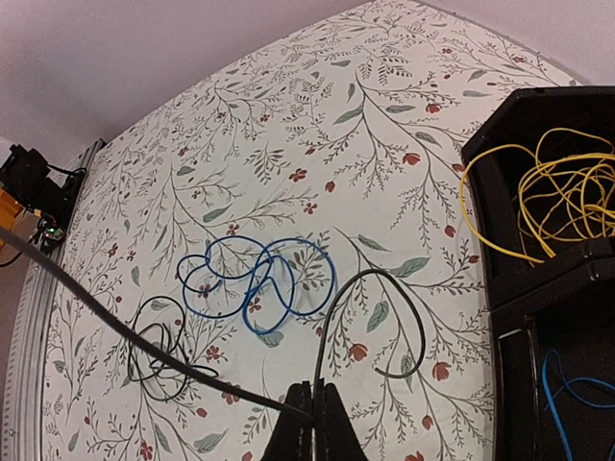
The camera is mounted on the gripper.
Checking: how far is pixel (310, 355) from my camera right now in centimeters?
roughly 20.3 cm
Checking: how far is pixel (501, 223) from my camera right now in centimeters?
roughly 16.1 cm
Checking: how far is pixel (161, 181) from my camera right now in centimeters?
roughly 39.7 cm
Checking: how far is pixel (245, 59) from my camera right now in centimeters?
roughly 55.0 cm
